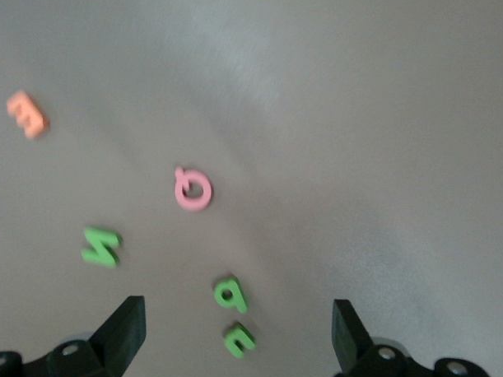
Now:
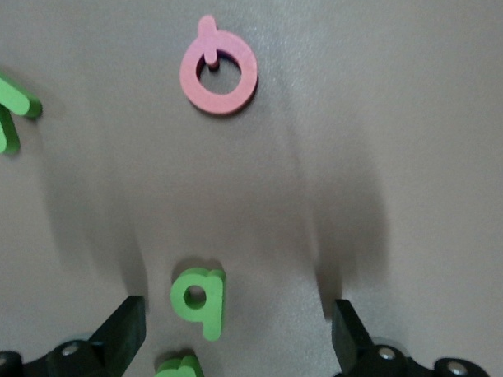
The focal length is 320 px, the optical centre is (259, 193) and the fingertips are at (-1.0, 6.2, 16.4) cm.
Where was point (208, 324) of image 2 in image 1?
[239, 306]
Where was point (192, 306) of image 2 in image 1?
[227, 299]
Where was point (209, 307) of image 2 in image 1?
[236, 297]
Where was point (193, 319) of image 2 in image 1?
[230, 305]
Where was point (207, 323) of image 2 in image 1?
[238, 305]
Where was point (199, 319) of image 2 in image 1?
[233, 305]
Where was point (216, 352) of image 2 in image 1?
[251, 319]
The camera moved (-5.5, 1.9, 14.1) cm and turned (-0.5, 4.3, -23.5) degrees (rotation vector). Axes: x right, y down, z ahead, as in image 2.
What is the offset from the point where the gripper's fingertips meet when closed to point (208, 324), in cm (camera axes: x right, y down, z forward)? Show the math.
In image 1: (239, 306)
Lens distortion: small
Corrected for the turn = (239, 306) rotated by (0.5, -4.3, 23.5) degrees = (172, 282)
Shift in y = 282 - 324 = -42 px
Pixels from centre = 282 - 193 = 89 px
Depth = (focal length · move down - pixels from centre · move ahead) / shift = (320 · 1.9 - 89 · 14.1) / (-42) = (608 - 1254.9) / (-42) = -646.9 / (-42) = 15.4 cm
Right of the camera = (x - centre x) · depth / focal length = (208 - 259) · 15.4 / 320 = -2.5 cm
Down from the camera = (y - centre y) · depth / focal length = (324 - 193) · 15.4 / 320 = 6.3 cm
Offset = (right, down, depth) - fingertips = (-2.5, 6.3, 15.4) - (-1.0, 6.2, 16.4) = (-1.5, 0.1, -1.0) cm
Between the fingers? yes
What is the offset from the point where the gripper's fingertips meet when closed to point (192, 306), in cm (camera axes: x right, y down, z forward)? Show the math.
In image 1: (227, 299)
Lens distortion: small
Corrected for the turn = (227, 299) rotated by (0.5, -4.3, 23.5) degrees = (164, 271)
Shift in y = 271 - 306 = -35 px
Pixels from centre = 271 - 193 = 78 px
Depth = (focal length · move down - pixels from centre · move ahead) / shift = (320 · 1.9 - 78 · 14.1) / (-35) = (608 - 1099.8) / (-35) = -491.8 / (-35) = 14.1 cm
Right of the camera = (x - centre x) · depth / focal length = (192 - 259) · 14.1 / 320 = -3.0 cm
Down from the camera = (y - centre y) · depth / focal length = (306 - 193) · 14.1 / 320 = 5.0 cm
Offset = (right, down, depth) - fingertips = (-3.0, 5.0, 14.1) - (-1.0, 6.2, 16.4) = (-2.0, -1.2, -2.3) cm
Between the fingers? maybe
